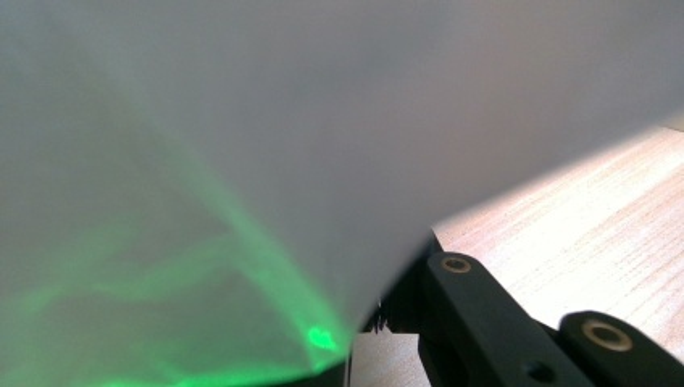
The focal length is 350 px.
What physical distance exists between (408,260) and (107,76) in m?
0.137

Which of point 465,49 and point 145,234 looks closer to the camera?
point 145,234

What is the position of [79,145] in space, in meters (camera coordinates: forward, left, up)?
(0.130, 0.098, 0.018)

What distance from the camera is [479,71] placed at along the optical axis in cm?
15.8

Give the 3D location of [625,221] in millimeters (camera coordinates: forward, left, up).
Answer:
(129, -105, -10)

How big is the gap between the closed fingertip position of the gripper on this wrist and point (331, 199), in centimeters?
2.7

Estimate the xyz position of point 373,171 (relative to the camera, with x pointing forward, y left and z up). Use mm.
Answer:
(143, -13, 9)

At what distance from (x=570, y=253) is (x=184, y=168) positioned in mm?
146

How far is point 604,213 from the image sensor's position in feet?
0.392

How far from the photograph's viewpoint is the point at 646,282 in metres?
0.119

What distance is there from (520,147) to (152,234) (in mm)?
154

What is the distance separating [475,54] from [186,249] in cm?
14.7

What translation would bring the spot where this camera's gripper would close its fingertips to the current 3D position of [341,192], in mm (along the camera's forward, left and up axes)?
(24, 10, 8)

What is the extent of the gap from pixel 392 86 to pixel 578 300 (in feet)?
0.343

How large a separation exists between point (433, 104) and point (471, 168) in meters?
0.033

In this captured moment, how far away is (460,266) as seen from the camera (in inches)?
2.93

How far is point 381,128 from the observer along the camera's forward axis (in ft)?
0.484

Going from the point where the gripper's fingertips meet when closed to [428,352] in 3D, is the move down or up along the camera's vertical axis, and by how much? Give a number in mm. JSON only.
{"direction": "down", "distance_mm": 24}

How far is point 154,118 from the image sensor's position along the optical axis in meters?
0.139

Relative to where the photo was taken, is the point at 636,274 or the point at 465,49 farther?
the point at 465,49

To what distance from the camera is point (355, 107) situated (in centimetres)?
14.9

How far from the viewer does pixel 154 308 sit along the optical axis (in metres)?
0.106

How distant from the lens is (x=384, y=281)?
0.283 ft

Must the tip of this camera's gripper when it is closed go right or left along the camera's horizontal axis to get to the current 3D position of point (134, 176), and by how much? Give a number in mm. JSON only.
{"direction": "left", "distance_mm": 88}
